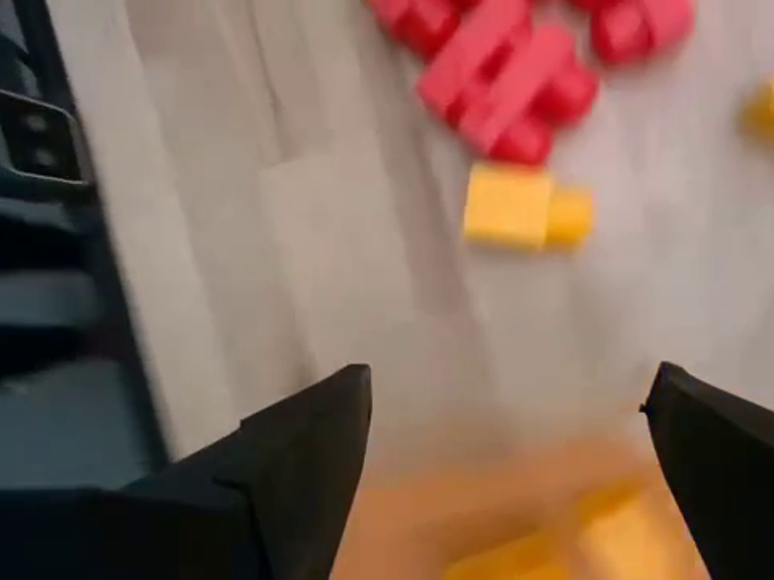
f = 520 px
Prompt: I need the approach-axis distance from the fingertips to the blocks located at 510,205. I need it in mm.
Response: 147 mm

